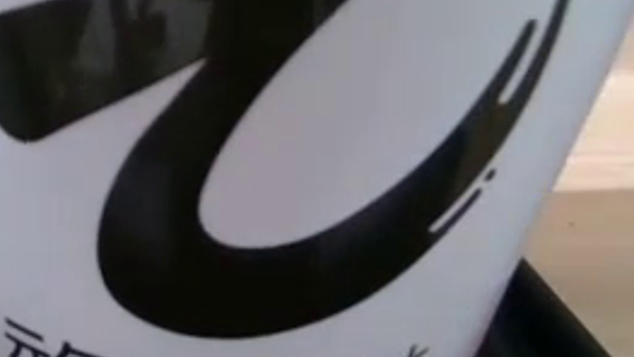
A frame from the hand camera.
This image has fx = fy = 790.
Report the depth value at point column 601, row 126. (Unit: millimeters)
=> 534 millimeters
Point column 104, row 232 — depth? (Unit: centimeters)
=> 6 centimeters
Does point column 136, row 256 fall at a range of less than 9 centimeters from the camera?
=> yes
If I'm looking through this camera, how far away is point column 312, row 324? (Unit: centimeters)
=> 7 centimeters
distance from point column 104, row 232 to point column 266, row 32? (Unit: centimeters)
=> 2 centimeters
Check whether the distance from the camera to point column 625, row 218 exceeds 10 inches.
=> yes
